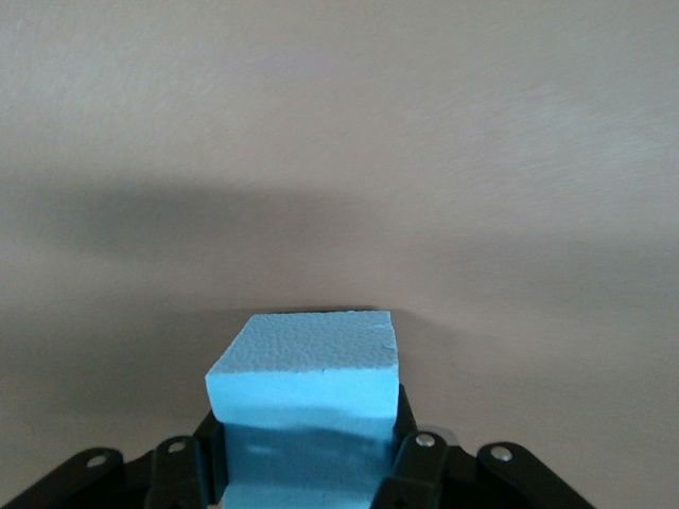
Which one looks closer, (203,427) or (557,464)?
(203,427)

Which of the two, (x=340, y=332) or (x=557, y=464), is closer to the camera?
(x=340, y=332)

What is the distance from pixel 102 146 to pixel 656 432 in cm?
27.7

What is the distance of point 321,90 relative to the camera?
0.167 metres

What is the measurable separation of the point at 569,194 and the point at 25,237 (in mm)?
239

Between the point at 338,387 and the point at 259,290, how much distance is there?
2.91 inches

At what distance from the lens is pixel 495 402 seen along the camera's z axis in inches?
7.35

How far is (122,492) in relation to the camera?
0.337 ft

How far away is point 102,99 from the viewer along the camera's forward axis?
0.173 metres

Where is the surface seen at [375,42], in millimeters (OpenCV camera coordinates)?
(13, -85, 163)

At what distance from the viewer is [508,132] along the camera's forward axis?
165 mm

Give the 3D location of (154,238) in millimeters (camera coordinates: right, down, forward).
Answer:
(-84, -8, 183)

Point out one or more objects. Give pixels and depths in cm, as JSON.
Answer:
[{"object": "blue block", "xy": [306, 398], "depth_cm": 12.6}]

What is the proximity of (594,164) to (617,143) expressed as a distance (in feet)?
0.038

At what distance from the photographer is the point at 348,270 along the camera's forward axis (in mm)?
180

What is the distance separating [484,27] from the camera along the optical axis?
159 millimetres

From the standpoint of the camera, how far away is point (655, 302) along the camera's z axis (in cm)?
17.3

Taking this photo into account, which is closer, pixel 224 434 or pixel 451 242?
pixel 224 434
